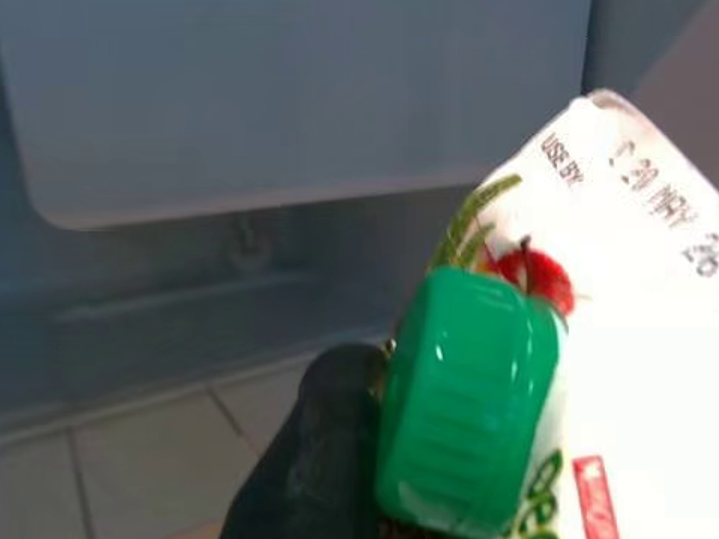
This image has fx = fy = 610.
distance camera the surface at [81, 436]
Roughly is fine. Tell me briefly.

Relative to the camera, the surface at [81, 436] sits at a depth of 11 inches.

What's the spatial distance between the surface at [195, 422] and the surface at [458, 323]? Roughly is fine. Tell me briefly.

From the surface at [195, 422] to the surface at [458, 323] it is 9 inches.

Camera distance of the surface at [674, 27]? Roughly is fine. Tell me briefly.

The camera sees the surface at [674, 27] at a depth of 7 inches.

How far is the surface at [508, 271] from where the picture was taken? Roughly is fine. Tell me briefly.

In camera coordinates, the surface at [508, 271] has a depth of 3 inches.

